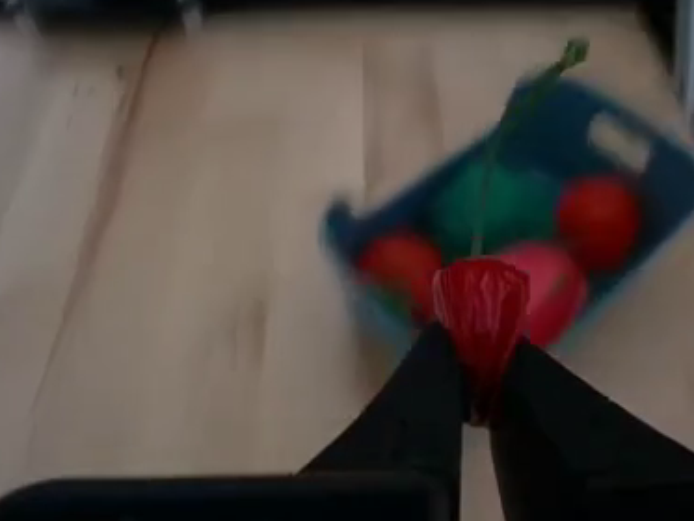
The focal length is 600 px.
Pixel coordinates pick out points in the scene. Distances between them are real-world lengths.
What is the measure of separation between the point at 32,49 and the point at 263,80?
0.157 metres

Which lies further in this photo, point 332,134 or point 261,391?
point 332,134

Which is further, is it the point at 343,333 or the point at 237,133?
the point at 237,133

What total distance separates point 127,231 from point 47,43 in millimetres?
181

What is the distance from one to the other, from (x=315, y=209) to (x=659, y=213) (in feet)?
0.555

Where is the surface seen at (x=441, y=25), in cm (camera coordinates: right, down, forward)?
(6.6, -16.3, 41.0)

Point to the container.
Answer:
[663,144]

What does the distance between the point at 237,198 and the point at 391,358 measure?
0.124m

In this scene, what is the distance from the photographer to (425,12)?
1.376ft

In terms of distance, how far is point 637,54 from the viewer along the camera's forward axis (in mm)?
385

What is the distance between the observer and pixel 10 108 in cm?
37.8

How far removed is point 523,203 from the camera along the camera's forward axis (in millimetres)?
270

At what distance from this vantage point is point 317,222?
1.031ft

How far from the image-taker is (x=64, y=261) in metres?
0.309

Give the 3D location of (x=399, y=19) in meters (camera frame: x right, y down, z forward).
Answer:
(0.037, -0.168, 0.416)

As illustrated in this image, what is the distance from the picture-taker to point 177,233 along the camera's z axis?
0.315 meters

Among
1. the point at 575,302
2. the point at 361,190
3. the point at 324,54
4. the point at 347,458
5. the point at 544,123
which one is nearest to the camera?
the point at 347,458

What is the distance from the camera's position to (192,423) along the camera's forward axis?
256mm
